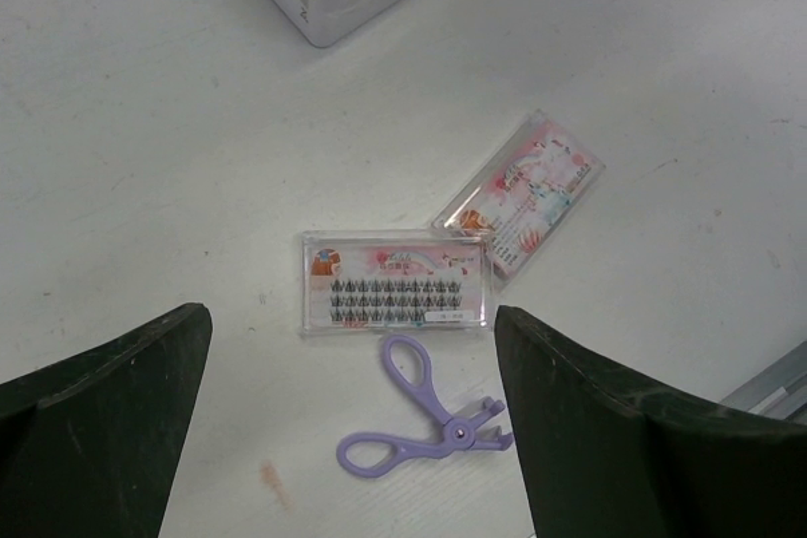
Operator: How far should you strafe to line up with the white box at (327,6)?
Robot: Left 0.9 in.
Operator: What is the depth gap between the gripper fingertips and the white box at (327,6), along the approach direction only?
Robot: About 9.6 in.
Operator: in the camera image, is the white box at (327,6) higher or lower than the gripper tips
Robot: Higher.
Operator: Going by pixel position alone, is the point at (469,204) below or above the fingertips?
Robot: Above.
